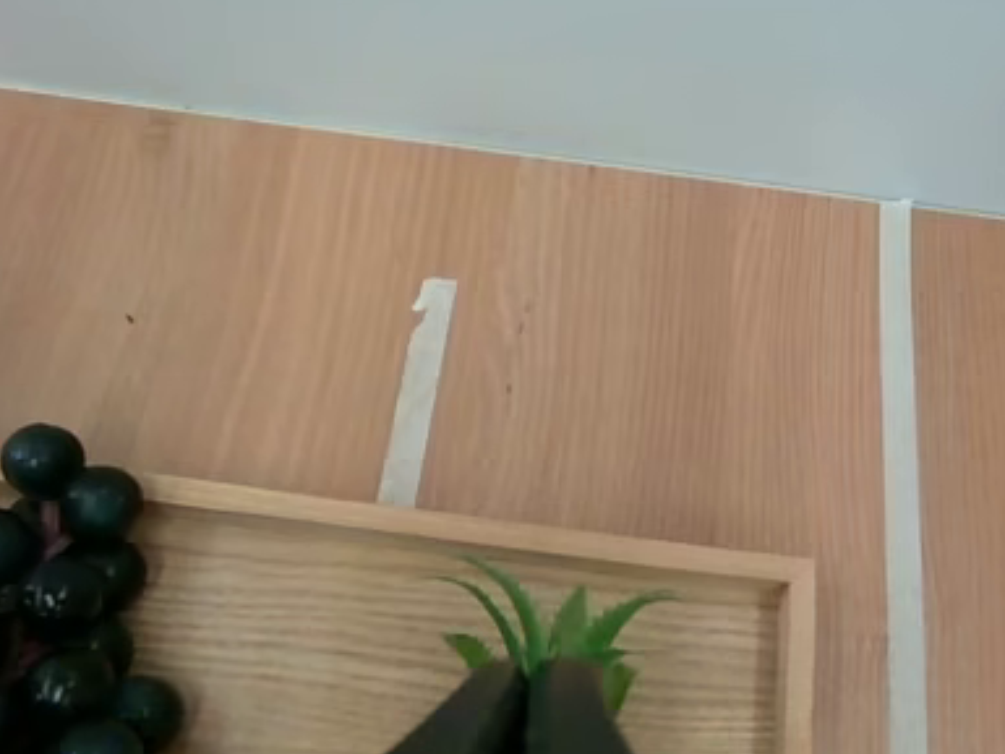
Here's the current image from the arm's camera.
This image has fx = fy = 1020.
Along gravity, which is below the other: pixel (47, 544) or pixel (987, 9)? Pixel (47, 544) is lower.
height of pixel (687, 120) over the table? Its height is 2.8 cm.
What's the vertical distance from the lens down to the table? It's 31.1 cm up.
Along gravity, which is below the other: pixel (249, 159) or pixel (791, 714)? Pixel (249, 159) is lower.
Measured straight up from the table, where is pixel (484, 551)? Its height is 1.8 cm.
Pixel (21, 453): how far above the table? It's 4.4 cm up.
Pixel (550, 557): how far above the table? Its height is 2.1 cm.
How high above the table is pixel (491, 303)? It's 0.0 cm up.
